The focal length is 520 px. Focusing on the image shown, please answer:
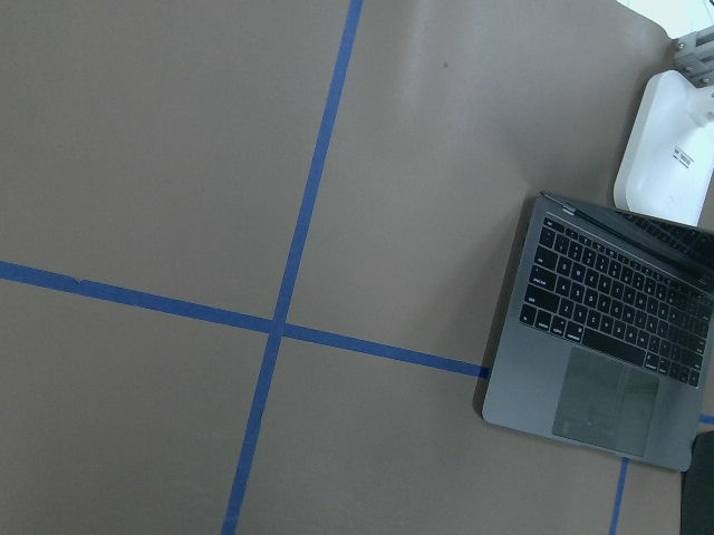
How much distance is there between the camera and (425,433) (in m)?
0.432

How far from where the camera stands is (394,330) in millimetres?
419

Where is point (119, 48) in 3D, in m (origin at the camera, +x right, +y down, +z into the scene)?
(-0.152, -0.143, 0.332)

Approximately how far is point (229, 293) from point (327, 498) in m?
0.174

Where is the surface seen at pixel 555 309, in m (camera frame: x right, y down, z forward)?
(0.185, 0.037, 0.485)

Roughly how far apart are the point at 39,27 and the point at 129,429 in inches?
10.12

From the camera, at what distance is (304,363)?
38.6 centimetres

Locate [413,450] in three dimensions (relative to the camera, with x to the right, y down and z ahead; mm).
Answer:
(46, 150, 427)

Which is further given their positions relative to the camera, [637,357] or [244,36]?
[637,357]

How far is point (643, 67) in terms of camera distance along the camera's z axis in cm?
54.6

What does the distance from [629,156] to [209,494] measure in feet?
1.634

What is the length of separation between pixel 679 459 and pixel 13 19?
716mm

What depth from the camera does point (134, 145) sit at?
0.336 meters

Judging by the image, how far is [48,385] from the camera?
316mm

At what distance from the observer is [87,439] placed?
32.5cm

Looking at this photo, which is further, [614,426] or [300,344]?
[614,426]

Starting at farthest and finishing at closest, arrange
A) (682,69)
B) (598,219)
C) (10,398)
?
(682,69) > (598,219) > (10,398)

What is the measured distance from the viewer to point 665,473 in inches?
22.23

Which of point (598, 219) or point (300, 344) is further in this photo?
point (598, 219)

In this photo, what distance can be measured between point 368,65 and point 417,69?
0.149 ft

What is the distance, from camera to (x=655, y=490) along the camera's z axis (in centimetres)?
55.8

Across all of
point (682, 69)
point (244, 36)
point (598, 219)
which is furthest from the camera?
point (682, 69)

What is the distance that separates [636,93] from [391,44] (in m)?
0.294
